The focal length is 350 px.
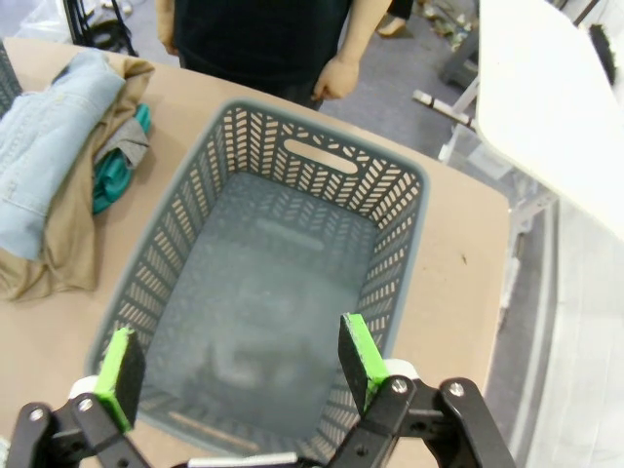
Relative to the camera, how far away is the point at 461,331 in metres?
0.41

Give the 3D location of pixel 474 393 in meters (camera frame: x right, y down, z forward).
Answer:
(0.046, 0.043, 0.088)

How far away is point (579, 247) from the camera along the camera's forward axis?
1.38 metres

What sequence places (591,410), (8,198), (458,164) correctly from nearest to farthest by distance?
(8,198) → (591,410) → (458,164)

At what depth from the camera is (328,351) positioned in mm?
377

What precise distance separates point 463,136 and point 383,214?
142.5 cm

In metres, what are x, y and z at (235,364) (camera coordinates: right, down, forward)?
(-0.081, 0.129, 0.355)

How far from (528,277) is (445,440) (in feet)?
5.69

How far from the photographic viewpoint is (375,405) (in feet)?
0.27

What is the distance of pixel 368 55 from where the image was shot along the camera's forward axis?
6.041 ft

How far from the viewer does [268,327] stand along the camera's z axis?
0.38 metres

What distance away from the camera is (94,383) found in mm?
90

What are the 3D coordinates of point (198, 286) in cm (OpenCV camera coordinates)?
(-12.6, 4.9, 37.8)

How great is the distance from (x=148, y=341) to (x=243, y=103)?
26.3 cm

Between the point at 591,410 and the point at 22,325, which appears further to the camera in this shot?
the point at 591,410

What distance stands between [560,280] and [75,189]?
1892 millimetres

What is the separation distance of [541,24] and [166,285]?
4.419ft

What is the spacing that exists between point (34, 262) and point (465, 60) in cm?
216.5

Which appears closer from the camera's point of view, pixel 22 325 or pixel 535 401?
pixel 22 325

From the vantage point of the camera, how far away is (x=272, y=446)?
28.3cm

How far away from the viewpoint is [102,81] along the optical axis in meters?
0.31

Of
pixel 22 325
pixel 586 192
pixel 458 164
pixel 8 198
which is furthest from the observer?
pixel 458 164

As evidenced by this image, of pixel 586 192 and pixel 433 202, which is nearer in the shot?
pixel 433 202
